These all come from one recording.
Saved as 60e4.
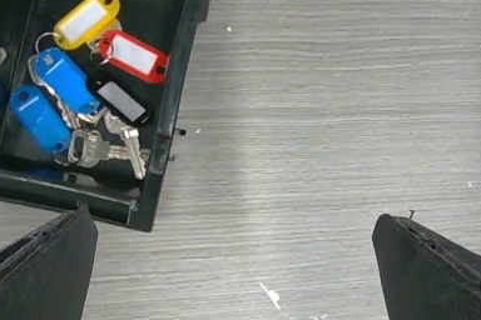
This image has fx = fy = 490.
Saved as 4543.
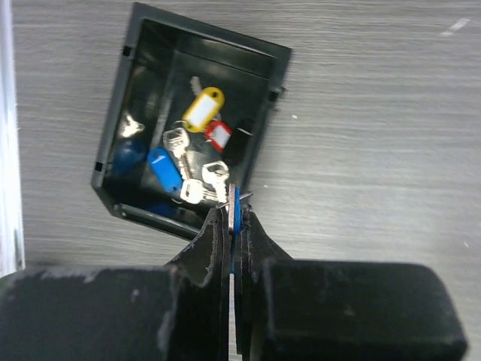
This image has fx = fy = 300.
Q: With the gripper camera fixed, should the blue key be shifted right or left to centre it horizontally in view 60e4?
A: right
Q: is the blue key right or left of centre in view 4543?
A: left
